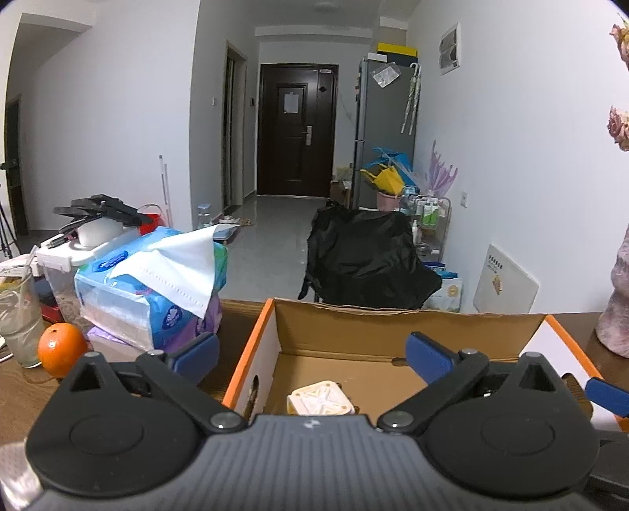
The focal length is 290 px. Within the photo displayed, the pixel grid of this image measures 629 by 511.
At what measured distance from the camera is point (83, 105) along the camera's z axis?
192.8 centimetres

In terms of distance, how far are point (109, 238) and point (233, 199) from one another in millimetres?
3620

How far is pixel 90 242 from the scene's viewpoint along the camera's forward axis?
0.836 feet

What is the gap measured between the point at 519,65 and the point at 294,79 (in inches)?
146.96

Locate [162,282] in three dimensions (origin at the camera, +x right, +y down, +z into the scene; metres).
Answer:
(-0.124, 0.017, 0.218)

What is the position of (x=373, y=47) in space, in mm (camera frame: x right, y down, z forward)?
(796, -2851, 3099)

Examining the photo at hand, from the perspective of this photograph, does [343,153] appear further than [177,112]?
Yes

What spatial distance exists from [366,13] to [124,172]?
11.125 feet

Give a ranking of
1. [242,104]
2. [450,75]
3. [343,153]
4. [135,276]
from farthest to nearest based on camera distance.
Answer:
[343,153]
[242,104]
[450,75]
[135,276]

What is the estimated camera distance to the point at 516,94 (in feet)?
2.983

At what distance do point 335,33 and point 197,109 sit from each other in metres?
2.564

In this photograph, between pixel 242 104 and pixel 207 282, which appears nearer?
pixel 207 282

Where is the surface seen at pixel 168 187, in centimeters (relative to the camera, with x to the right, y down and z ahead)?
(-128.0, -66.1, 232.1)

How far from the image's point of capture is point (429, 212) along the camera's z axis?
1.642 metres

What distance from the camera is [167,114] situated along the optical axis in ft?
6.757

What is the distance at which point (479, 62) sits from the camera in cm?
116.5

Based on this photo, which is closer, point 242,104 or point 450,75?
point 450,75

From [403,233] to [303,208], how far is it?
2.685m

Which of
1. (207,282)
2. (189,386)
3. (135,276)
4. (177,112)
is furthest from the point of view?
(177,112)

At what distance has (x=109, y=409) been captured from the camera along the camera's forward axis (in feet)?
0.170

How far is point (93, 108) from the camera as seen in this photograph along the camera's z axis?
6.421 ft

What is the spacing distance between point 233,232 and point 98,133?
175.8cm

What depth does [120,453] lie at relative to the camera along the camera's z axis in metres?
0.040
